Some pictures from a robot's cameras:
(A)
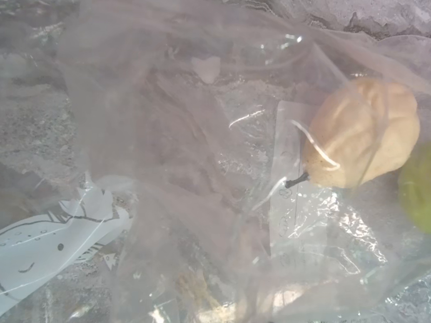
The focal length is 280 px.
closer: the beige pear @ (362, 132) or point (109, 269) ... beige pear @ (362, 132)
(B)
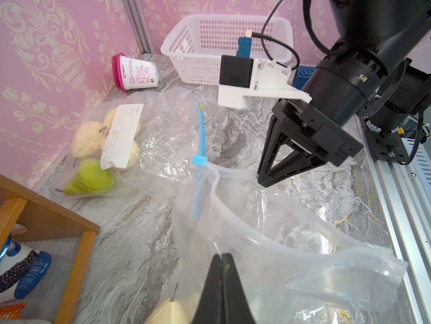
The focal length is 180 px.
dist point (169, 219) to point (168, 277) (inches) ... 3.5
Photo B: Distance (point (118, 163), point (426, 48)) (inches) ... 21.9
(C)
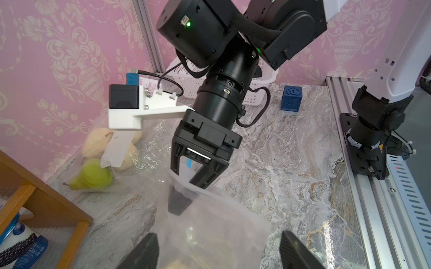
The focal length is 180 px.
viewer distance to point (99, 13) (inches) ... 22.5
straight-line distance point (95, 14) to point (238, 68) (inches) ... 23.2
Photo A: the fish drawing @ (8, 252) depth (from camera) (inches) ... 8.0
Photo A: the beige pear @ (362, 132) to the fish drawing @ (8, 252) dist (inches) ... 9.6
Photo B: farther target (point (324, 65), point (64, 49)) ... point (64, 49)
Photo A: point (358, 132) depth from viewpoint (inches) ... 7.0
